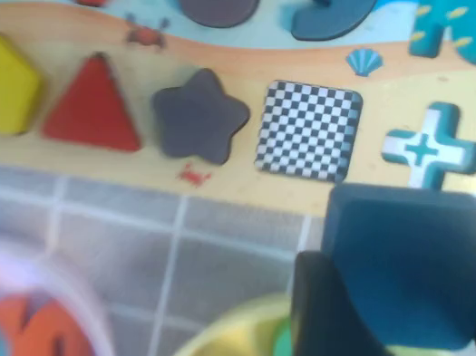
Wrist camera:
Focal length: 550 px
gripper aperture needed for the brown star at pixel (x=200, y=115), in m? Close to 0.034 m.
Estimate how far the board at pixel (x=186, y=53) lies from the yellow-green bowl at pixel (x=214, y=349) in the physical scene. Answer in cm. I'd say 11.7 cm.
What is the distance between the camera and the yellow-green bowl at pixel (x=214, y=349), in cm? I'd say 22.1 cm.
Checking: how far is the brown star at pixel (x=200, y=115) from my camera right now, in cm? It's roughly 20.0 cm from the lens.
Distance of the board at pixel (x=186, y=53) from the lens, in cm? It's roughly 20.1 cm from the lens.
